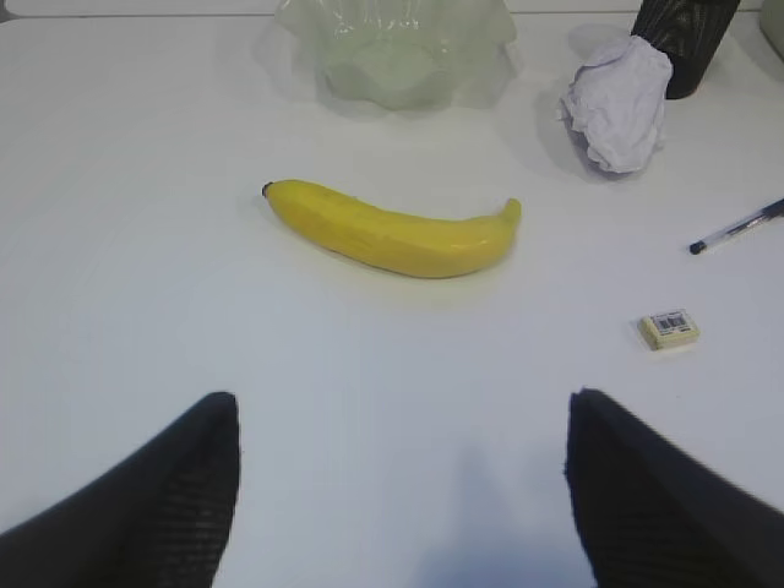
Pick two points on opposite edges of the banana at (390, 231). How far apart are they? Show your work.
Real span: about 17.1 cm
Opposite edges: (282, 222), (514, 242)
Span in the image = sqrt((514 - 282)^2 + (242 - 222)^2) = 233 px
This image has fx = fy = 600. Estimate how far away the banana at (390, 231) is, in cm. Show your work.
Distance from the camera = focal length * real span / span in the image = 600 * 17.1 / 233 = 44.0 cm
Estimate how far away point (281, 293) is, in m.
0.42
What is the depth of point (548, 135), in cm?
54.8
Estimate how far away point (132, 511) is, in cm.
7.7
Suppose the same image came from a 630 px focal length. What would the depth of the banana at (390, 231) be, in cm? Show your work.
Distance from the camera = focal length * real span / span in the image = 630 * 17.1 / 233 = 46.2 cm
